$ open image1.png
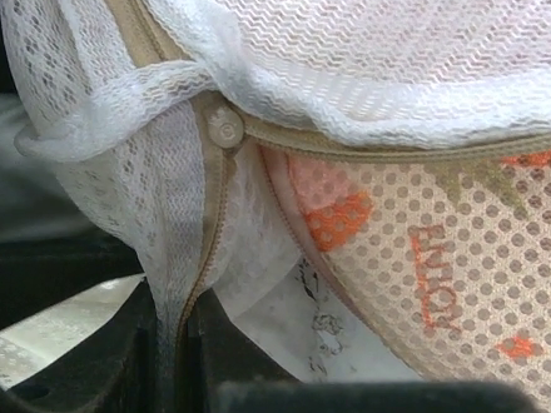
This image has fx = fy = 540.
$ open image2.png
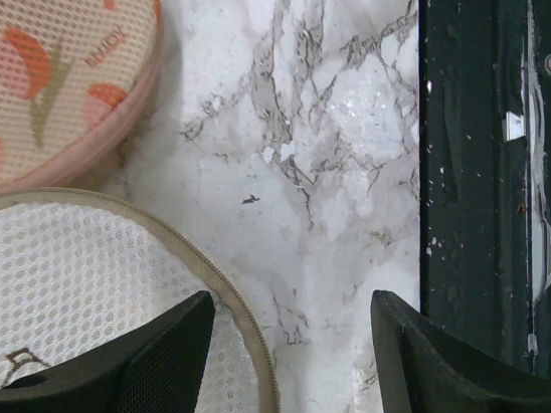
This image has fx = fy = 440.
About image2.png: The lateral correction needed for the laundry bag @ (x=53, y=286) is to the left.
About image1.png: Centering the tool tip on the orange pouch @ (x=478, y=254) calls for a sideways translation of 58 millimetres to the right.
